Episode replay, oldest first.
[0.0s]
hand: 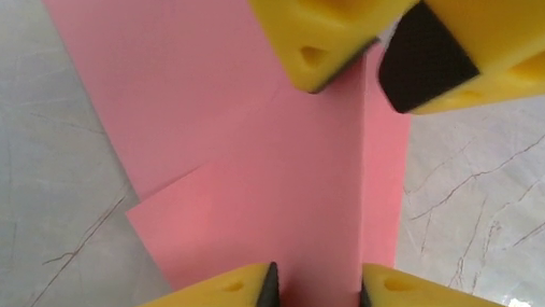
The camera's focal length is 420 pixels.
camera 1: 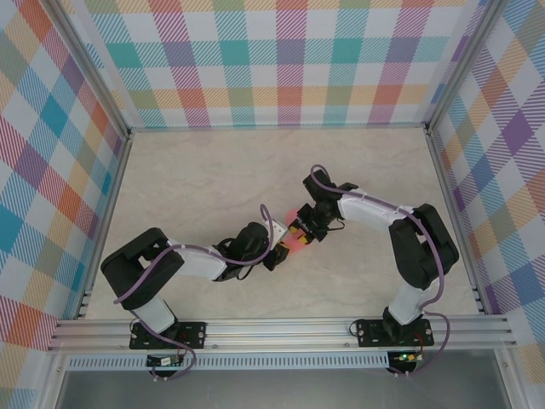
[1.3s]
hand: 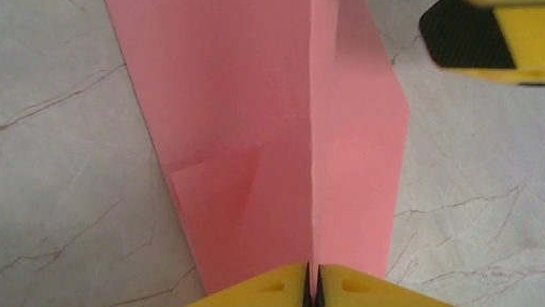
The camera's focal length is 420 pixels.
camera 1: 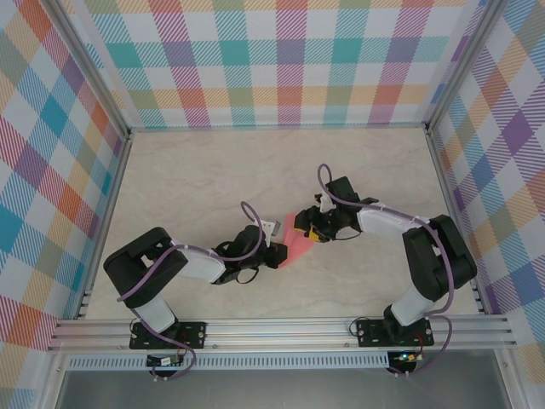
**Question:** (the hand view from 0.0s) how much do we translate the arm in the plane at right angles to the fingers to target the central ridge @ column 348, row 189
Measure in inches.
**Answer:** 0.3 in right and 0.8 in up.

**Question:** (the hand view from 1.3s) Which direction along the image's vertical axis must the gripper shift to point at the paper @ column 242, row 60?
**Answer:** Up, in the camera frame.

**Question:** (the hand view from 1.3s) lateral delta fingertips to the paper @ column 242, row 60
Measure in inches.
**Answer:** Around 0.8 in left.

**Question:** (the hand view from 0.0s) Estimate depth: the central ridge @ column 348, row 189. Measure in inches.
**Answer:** The camera is 3.5 in from the central ridge @ column 348, row 189.

